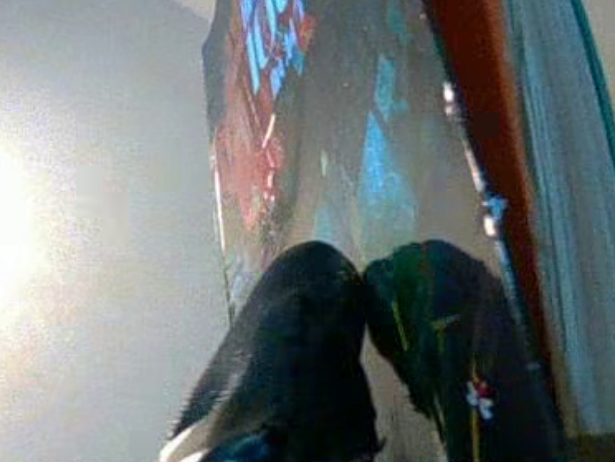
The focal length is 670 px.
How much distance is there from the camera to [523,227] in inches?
2.53

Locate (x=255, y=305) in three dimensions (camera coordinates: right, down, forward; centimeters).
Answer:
(-0.6, 0.9, 8.3)

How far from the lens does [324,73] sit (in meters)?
0.131

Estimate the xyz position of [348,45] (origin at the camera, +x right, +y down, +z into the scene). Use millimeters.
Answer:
(7, -32, 115)

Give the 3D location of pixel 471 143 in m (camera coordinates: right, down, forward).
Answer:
(0.017, -0.009, 0.070)

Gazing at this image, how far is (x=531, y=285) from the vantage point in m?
0.063

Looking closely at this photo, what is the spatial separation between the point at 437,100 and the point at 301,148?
0.240 feet

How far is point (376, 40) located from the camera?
0.099 meters

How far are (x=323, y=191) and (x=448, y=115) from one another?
0.057 meters

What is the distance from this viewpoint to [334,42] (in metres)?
0.123

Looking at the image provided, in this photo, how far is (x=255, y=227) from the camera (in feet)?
0.598

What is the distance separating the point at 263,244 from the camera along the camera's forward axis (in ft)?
0.572

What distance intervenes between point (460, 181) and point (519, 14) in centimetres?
2.1

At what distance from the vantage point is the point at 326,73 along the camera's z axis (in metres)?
0.130

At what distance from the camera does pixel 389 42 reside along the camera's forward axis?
3.63 inches
